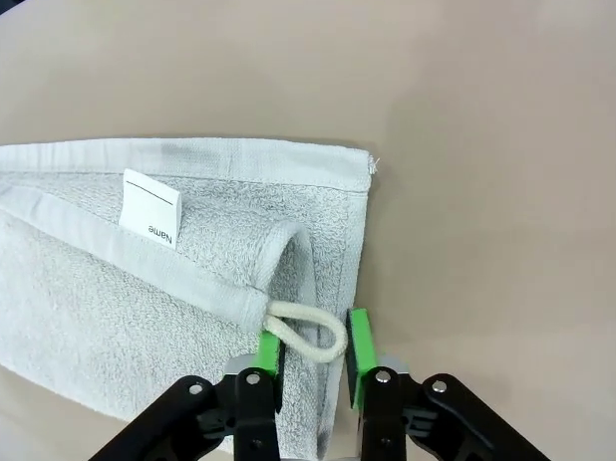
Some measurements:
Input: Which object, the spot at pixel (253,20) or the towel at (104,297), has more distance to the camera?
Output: The towel at (104,297)
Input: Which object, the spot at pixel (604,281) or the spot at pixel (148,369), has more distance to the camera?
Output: The spot at pixel (148,369)
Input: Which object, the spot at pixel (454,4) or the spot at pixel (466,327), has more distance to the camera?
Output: The spot at pixel (466,327)
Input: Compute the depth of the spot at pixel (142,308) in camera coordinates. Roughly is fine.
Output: Around 171 mm
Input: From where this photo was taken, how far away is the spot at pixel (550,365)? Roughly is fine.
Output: Around 142 mm
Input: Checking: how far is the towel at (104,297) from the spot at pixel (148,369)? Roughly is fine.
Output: Around 47 mm
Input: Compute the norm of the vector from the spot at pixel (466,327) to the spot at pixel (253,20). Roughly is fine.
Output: Around 165 mm
